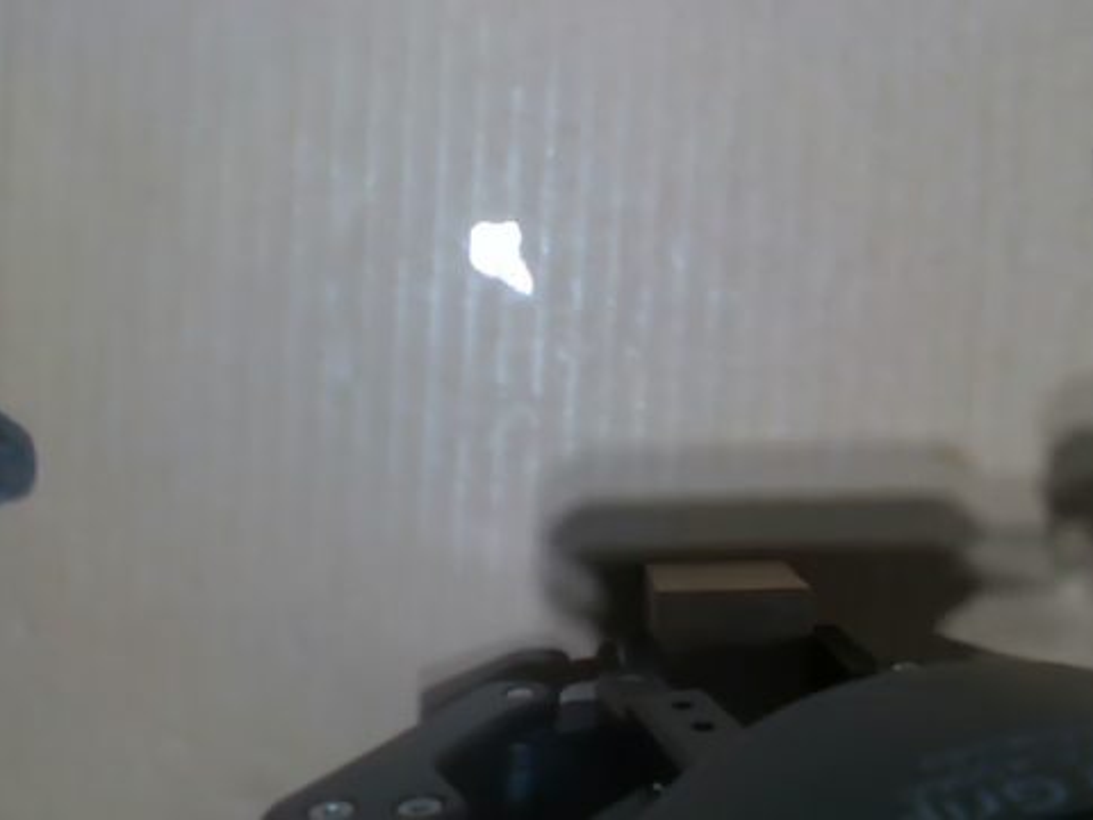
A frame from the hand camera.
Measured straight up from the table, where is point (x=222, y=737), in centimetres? Its height is 0.0 cm.
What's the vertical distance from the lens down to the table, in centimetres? The camera is at 23.2 cm.
